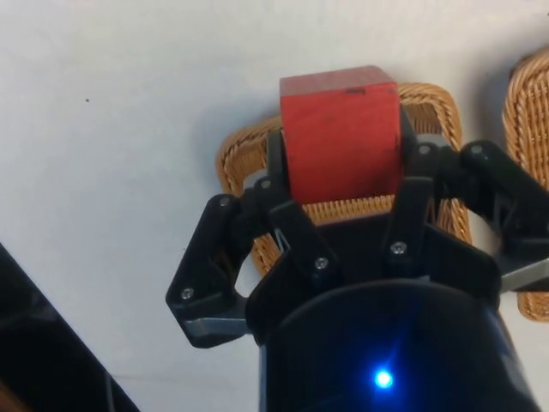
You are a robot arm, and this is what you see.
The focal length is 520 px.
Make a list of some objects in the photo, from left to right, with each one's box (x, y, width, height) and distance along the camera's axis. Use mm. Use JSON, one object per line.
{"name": "brown wicker basket", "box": [216, 83, 255, 193], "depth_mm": 407}
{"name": "brown wicker basket", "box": [503, 49, 46, 272], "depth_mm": 395}

